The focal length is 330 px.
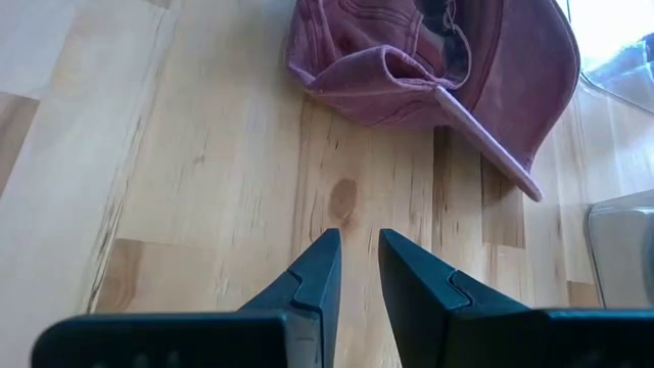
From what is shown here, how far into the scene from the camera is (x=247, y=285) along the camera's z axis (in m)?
0.165

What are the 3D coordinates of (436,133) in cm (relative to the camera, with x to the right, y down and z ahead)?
(7.6, -3.8, 23.8)

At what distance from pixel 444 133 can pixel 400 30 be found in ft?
0.257

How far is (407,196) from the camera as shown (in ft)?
0.705

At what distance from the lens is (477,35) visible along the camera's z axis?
0.759 feet

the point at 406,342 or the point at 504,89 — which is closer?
the point at 406,342

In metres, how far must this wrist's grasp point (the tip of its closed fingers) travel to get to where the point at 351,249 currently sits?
0.084

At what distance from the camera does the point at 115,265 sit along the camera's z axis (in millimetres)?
145

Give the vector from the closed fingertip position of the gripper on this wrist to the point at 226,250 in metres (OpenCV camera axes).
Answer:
(-0.063, 0.014, 0.055)

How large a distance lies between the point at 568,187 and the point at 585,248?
0.052m

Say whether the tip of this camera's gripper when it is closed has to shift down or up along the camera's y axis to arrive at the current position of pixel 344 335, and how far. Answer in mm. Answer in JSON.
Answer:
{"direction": "down", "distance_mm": 62}

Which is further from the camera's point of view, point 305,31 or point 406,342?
point 305,31

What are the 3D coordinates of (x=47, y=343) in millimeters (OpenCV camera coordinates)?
(-30, 17, 35)

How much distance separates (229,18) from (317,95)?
2.72 inches

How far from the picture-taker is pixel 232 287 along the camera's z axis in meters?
0.162

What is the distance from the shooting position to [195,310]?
153mm

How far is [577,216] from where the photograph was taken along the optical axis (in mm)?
279

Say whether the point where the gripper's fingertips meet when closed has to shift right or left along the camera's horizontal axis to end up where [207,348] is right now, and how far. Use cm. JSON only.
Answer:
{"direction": "left", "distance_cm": 2.4}

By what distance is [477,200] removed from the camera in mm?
239

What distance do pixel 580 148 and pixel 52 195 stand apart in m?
0.389

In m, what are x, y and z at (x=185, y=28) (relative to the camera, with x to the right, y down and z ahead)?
(-0.081, -0.087, 0.182)

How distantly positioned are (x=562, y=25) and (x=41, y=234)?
0.304 metres

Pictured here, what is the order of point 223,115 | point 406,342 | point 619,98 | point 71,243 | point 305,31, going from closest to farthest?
point 406,342 < point 71,243 < point 223,115 < point 305,31 < point 619,98

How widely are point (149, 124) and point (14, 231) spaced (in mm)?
70

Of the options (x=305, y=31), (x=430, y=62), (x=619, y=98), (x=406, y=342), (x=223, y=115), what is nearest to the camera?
(x=406, y=342)

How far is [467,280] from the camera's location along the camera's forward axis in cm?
6.9

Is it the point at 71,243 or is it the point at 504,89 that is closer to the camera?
the point at 71,243
